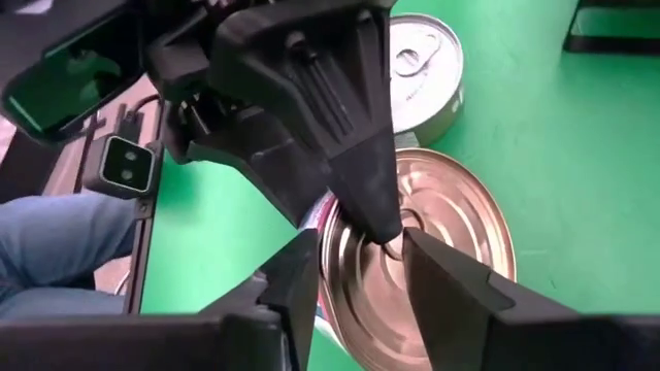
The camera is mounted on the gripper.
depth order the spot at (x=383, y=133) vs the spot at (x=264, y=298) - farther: The spot at (x=383, y=133).
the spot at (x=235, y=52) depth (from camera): 87 mm.
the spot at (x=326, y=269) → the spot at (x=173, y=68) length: 85 mm.
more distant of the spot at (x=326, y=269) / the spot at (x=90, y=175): The spot at (x=90, y=175).
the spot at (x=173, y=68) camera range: 112 mm.
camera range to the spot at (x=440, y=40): 203 mm.
